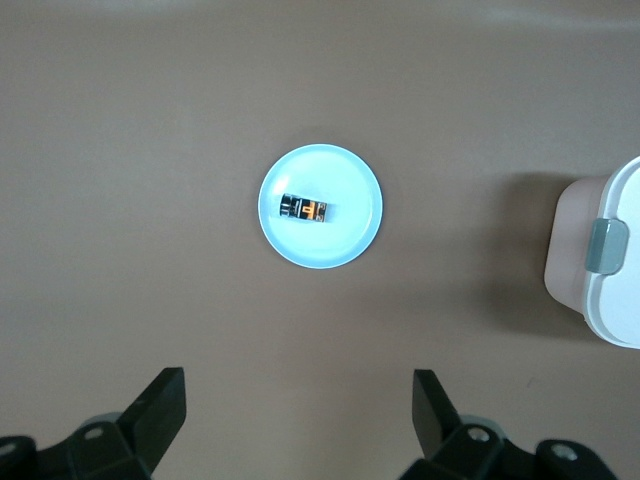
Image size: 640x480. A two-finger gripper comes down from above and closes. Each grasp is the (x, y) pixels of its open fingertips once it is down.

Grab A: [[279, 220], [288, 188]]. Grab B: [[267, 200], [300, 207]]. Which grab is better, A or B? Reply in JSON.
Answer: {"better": "A", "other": "finger_hits_object"}

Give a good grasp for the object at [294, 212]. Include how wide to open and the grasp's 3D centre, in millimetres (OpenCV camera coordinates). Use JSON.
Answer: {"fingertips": [[299, 224], [306, 192]], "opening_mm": 50, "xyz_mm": [-30, -54, 590]}

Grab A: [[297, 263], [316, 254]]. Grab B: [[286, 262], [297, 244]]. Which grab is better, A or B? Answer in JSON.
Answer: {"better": "B", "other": "too_narrow"}

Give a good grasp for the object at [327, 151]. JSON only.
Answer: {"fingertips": [[342, 206], [391, 211]]}

